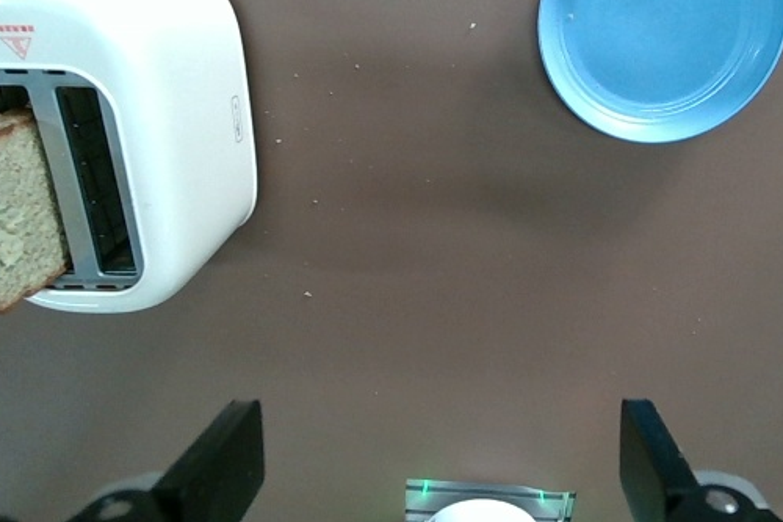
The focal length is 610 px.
### Suppose the image were accidentally flipped top-to-bottom. On which side of centre would the toaster then be, right or left? Format: JSON
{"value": "left"}

### If someone wants to set a spoon beside the toaster on the side opposite the gripper, which side, right or left, in the camera's view should they use? Format: JSON
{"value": "left"}

### Is the pixel column number of the round blue plate at (663,22) lower than that of the image's centre column? Format: JSON
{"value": "no"}

